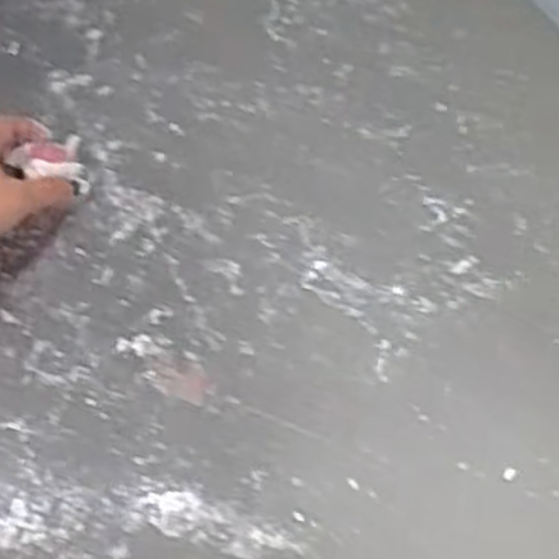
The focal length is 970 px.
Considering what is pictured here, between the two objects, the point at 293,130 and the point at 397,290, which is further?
the point at 293,130

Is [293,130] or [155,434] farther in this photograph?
[293,130]

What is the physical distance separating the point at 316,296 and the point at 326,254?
3.6 centimetres

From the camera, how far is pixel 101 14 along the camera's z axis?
32.73 inches

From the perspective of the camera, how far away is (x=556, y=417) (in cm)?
60.0

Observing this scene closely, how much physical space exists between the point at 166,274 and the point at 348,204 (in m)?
0.144

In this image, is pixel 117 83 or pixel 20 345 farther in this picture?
pixel 117 83

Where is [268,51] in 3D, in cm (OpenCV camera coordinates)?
(-0.8, -19.3, 82.3)

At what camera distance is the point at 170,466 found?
57.8cm

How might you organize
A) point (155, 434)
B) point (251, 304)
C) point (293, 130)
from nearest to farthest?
point (155, 434) → point (251, 304) → point (293, 130)

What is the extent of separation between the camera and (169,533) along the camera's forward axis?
1.824ft

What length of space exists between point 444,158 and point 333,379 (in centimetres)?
22.6

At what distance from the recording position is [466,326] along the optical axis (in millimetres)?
645

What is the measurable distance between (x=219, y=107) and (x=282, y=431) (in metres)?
0.299

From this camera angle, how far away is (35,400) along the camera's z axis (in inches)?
23.95

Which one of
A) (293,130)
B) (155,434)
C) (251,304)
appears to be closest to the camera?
(155,434)

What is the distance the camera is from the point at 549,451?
58.5cm

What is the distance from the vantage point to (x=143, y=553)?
0.548 metres

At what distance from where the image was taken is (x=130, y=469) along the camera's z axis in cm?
57.6

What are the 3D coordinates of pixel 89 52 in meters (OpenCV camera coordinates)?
(-0.152, -0.184, 0.804)

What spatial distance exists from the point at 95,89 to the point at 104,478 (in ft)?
1.111

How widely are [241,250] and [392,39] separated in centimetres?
26.5

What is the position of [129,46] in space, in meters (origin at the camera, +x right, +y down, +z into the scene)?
(-0.121, -0.190, 0.803)
